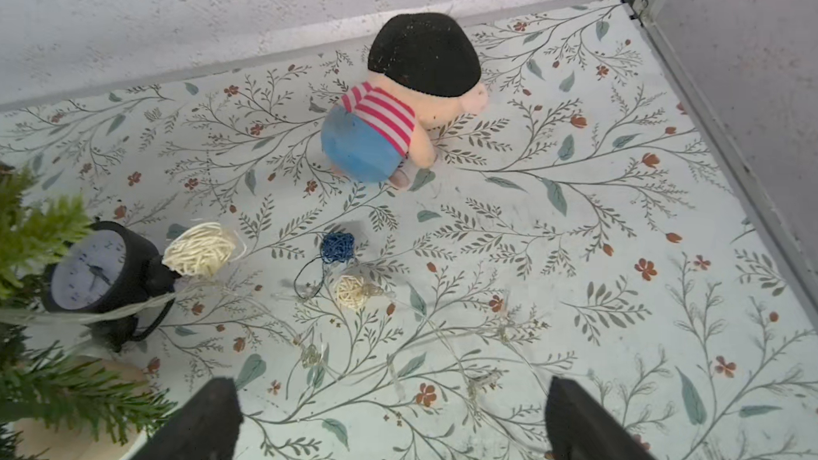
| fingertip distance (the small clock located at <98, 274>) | 378 millimeters |
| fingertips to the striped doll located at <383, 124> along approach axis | 275 millimeters |
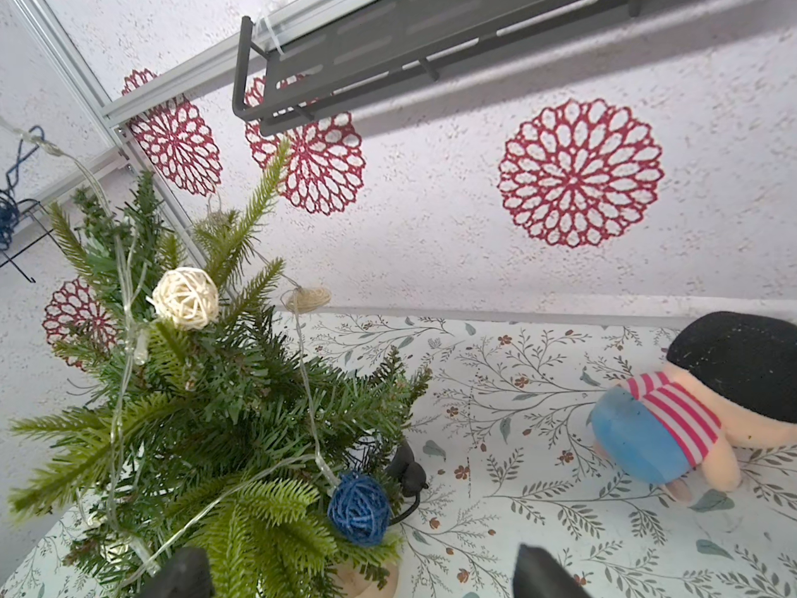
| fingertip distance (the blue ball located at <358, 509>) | 108 millimeters |
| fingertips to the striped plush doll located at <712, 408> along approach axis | 225 millimeters |
